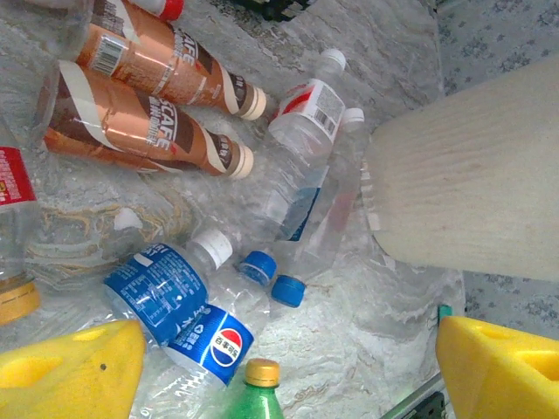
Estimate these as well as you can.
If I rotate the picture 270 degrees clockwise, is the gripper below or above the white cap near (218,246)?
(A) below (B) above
B
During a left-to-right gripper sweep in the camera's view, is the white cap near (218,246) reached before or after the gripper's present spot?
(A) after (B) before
B
